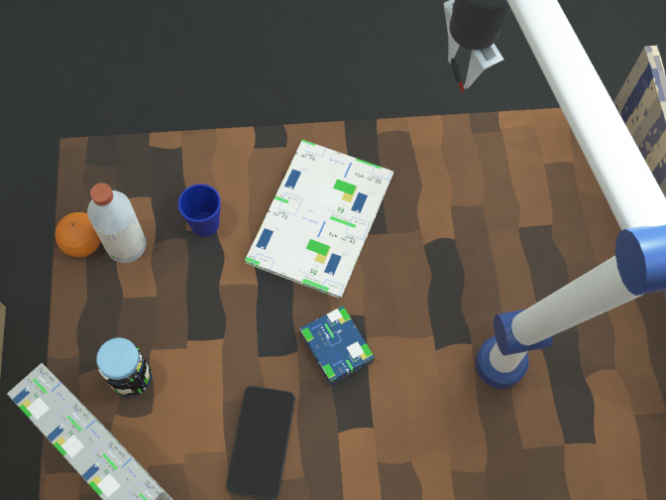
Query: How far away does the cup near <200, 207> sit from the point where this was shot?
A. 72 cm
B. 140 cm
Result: B.
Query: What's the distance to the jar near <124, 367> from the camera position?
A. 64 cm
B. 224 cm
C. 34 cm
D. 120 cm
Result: D.
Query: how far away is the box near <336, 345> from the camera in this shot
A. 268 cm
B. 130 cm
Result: B.
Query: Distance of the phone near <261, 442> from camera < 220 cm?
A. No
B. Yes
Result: B.
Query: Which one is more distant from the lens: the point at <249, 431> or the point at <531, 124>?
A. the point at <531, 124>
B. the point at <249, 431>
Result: A.
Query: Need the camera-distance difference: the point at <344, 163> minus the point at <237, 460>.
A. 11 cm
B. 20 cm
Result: B.
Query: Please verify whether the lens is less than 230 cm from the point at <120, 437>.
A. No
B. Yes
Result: B.
